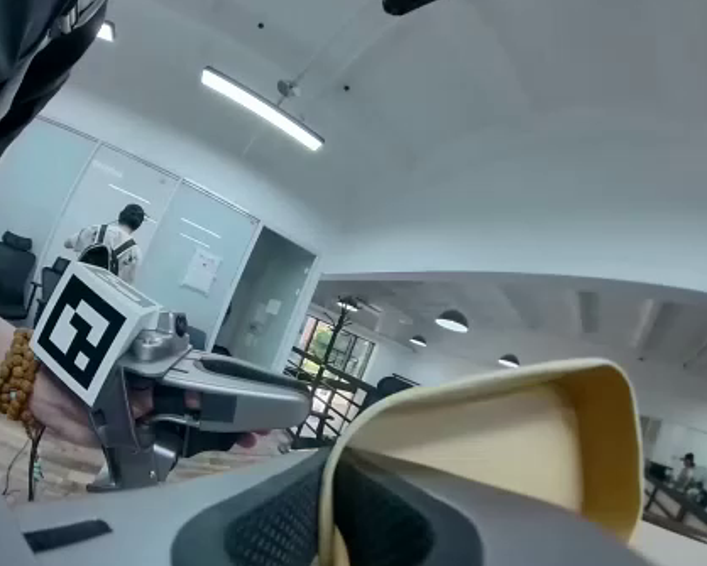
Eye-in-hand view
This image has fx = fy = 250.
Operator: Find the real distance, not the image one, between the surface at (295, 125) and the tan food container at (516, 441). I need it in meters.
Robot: about 2.227 meters
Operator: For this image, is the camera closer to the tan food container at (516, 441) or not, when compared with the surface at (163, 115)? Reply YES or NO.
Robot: YES
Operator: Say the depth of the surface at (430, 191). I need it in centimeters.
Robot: about 265.8 centimeters
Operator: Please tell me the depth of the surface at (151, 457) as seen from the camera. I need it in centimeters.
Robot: about 11.7 centimeters
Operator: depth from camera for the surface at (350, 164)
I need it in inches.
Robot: about 129.4 inches
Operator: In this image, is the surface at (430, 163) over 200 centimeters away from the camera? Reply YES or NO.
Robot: YES
